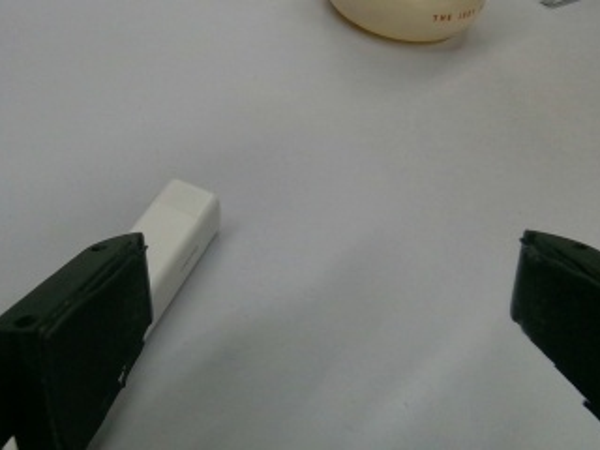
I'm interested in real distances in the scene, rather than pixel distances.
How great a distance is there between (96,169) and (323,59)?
5.38 inches

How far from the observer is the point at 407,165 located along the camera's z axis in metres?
0.190

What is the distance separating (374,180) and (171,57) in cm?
12.7

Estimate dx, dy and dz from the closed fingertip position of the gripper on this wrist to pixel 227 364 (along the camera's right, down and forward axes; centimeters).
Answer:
(-3.0, 3.7, 1.5)

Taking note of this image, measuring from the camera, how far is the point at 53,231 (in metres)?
0.147

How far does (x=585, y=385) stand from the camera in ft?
0.238

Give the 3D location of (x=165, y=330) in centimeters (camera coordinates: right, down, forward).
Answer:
(-4.4, 3.5, 13.2)

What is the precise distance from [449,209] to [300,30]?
0.143m

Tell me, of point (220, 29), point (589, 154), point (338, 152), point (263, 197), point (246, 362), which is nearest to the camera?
point (246, 362)

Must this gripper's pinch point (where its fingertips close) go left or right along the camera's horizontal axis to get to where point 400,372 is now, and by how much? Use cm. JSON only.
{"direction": "right", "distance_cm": 2.6}

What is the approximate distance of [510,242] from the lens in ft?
0.564

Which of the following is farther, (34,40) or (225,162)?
(34,40)

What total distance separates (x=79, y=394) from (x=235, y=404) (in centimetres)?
6.5

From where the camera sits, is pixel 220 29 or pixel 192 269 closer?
pixel 192 269

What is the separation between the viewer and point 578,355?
0.240 ft

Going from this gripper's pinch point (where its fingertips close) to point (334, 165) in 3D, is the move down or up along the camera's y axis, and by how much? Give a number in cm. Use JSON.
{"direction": "up", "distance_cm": 3.4}

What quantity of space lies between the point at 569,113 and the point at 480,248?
123mm

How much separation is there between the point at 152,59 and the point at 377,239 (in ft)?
0.493

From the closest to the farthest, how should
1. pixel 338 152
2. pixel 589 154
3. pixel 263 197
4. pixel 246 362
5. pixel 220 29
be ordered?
pixel 246 362 < pixel 263 197 < pixel 338 152 < pixel 589 154 < pixel 220 29

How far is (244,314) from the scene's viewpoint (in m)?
0.139

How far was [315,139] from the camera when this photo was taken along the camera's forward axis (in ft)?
0.629

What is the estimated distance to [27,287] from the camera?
0.435 ft

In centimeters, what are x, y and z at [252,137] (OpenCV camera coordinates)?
(-2.2, -4.0, 18.7)

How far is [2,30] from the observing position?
0.208 meters

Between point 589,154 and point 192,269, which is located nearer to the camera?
point 192,269

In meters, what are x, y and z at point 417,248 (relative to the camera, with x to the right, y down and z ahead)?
(0.047, 0.009, 0.164)

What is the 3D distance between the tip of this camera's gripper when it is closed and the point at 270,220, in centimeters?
5.3
